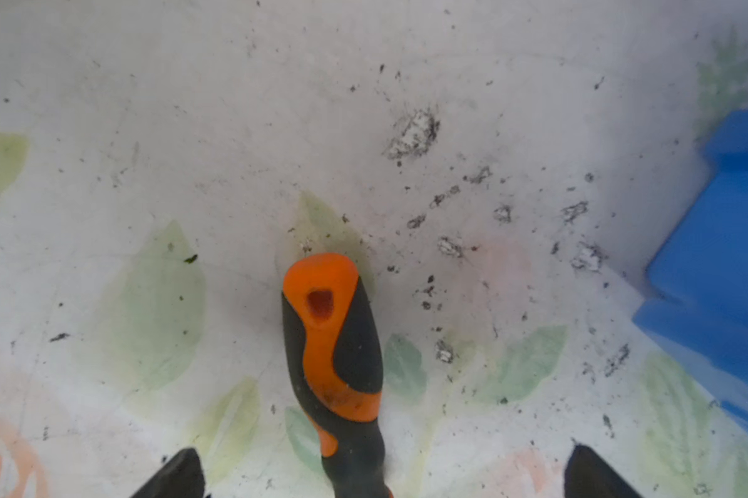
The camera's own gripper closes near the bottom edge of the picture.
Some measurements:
Is the gripper to the left of the screwdriver near (x=337, y=393) in the image?
A: Yes
B: No
=> B
Estimate how much forward motion is left before the fingertips draw even with the screwdriver near (x=337, y=393).
=> 19 mm
